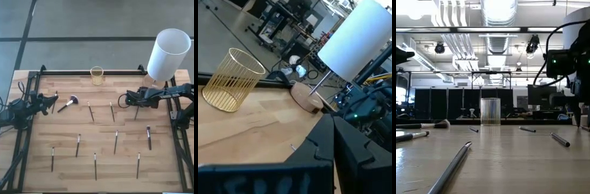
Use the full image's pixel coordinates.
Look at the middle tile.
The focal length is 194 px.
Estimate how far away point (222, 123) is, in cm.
29.5
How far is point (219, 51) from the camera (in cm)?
205.3
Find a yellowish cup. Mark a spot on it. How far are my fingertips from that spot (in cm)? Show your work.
Where the fingertips would meet: pixel (334, 124), depth ≈ 11.0 cm
Yellowish cup: pixel (234, 80), depth ≈ 35.8 cm
Ahead = object depth − fingertip depth = 35.8 − 11.0 = 24.8 cm
Right of the fingertips ≈ -16.4 cm
Down from the fingertips ≈ -3.9 cm
Total distance = √(ahead² + right² + down²) = √(24.8² + (-16.4)² + (-3.9)²) = 30.0 cm
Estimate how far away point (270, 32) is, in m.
3.521
